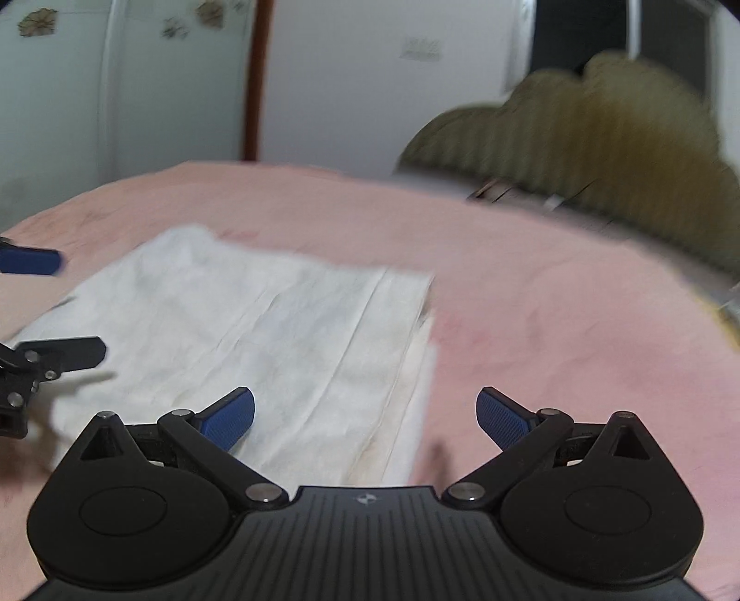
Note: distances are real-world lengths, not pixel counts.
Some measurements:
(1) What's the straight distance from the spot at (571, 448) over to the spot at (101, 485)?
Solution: 116 mm
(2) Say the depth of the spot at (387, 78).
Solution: 1252 mm
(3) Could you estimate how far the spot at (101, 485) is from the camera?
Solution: 47 mm
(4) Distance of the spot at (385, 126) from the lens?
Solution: 1363 mm
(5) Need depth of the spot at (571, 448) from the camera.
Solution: 82 mm
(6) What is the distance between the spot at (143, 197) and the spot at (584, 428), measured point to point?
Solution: 769 mm
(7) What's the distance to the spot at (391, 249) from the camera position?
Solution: 489 mm
